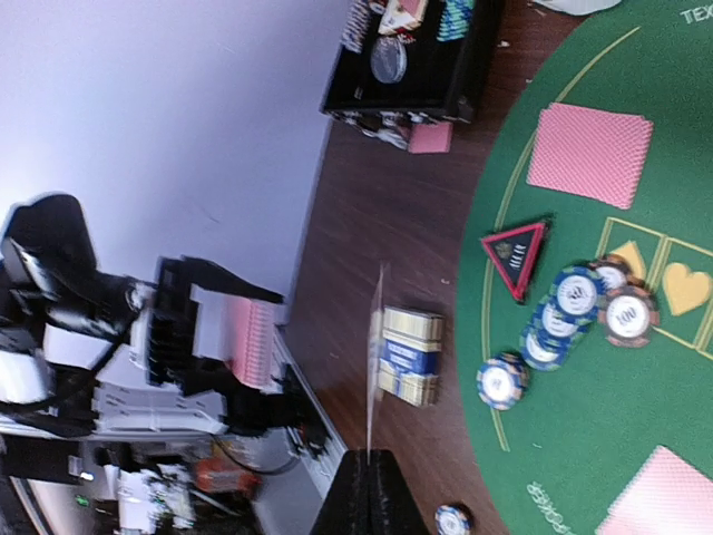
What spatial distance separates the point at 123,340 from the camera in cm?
25.9

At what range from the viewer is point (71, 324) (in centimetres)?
24.2

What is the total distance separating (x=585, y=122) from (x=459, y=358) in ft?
0.737

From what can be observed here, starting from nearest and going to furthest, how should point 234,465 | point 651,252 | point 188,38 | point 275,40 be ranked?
point 651,252, point 188,38, point 275,40, point 234,465

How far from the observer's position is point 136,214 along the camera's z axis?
580 millimetres

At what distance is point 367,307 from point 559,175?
28.6 centimetres

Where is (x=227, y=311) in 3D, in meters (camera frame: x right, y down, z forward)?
(-0.113, 0.039, 0.303)

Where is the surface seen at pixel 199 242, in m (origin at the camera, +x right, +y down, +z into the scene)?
(-0.297, -0.041, 0.650)

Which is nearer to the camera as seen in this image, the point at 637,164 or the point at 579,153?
the point at 637,164

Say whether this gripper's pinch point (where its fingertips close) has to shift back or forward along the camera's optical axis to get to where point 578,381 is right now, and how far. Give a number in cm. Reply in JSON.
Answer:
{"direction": "forward", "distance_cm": 13.2}

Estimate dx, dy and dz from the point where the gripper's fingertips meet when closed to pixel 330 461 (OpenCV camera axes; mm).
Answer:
(-50, 244, 428)

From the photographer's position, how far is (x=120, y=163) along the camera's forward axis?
0.535 meters

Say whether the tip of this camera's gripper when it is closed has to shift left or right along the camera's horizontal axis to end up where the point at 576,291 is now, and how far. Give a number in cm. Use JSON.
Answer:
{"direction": "right", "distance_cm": 14.2}

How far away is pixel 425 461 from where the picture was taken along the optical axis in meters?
0.352

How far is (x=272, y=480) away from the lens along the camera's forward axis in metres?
0.749

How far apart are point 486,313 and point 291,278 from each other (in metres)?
0.512

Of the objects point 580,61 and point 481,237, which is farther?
point 481,237

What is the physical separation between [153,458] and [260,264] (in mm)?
1069

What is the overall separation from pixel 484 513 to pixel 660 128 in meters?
0.335

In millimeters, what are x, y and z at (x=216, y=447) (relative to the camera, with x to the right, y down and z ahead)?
(-400, 501, 905)

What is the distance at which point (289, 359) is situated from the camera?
68.5 cm

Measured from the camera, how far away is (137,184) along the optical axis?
562 millimetres

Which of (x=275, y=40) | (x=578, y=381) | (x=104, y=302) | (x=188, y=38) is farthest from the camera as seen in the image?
(x=275, y=40)

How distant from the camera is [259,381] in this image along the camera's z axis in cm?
25.4

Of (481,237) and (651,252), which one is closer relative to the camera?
(651,252)

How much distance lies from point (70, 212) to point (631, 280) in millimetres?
374

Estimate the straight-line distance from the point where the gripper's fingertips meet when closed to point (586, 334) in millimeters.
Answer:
201
